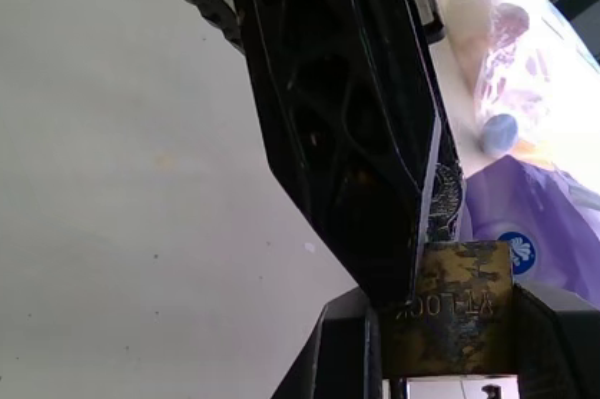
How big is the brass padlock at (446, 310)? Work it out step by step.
Real size ≈ 2.3 cm
Edges: (444, 243), (449, 374)
Size in the image = sqrt((449 - 444)^2 + (374 - 243)^2) = 131 px
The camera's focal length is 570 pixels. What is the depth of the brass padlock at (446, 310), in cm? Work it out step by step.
Distance = focal length * real size / size in the image = 570 * 2.3 / 131 = 10.0 cm
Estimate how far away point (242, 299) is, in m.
0.240
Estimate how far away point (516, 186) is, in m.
0.310
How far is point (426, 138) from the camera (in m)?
0.087
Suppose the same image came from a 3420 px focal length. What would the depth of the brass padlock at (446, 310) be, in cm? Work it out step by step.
Distance = focal length * real size / size in the image = 3420 * 2.3 / 131 = 60.0 cm
